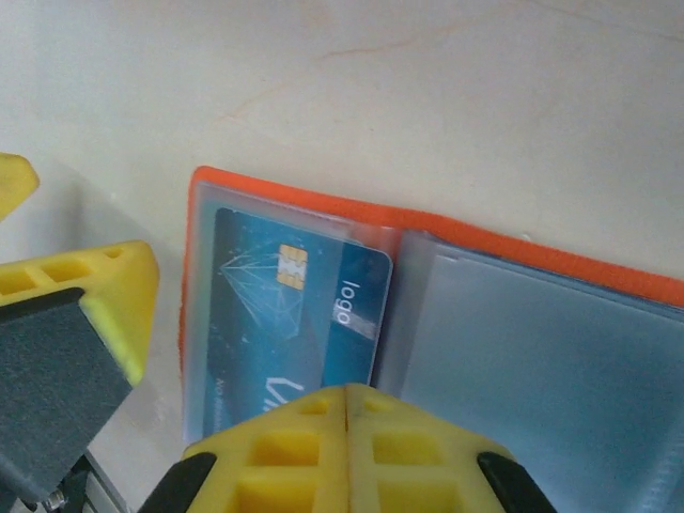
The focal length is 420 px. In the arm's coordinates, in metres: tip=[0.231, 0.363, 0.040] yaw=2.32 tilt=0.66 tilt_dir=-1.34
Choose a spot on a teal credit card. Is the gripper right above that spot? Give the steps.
Teal credit card: pixel (300, 294)
Where the gripper would land: (390, 373)
Error right in the image: about -0.028 m
Error up in the image: about 0.018 m
Image right, in the arm's axes = (cos(yaw), sin(yaw)) = (cos(2.32), sin(2.32)) = (-0.681, 0.732)
Image up, in the arm's axes = (-sin(yaw), cos(yaw)) = (-0.732, -0.681)
Move = error right * image right + error up * image up = -0.028 * (-0.681, 0.732) + 0.018 * (-0.732, -0.681) = (0.006, -0.033) m
Goal = tip + move = (0.231, 0.363) + (0.006, -0.033) = (0.237, 0.330) m
Distance to move = sqrt(0.006^2 + (-0.033)^2) = 0.034 m
Lined up (within 0.02 m)? 0.034 >= 0.02, so no
